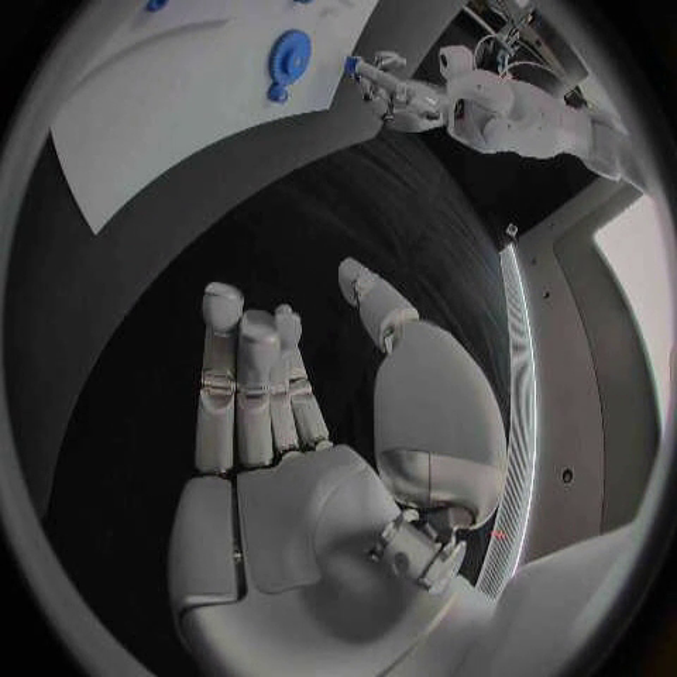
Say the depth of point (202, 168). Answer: 0.162 metres
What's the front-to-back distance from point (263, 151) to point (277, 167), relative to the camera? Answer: 0.061 metres
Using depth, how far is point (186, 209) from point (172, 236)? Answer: 0.035 metres
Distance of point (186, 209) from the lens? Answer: 0.182 metres
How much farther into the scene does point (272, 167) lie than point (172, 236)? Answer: 0.099 metres
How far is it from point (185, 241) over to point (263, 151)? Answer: 0.163 metres
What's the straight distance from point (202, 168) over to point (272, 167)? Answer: 0.156 metres
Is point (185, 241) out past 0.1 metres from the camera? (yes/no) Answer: yes
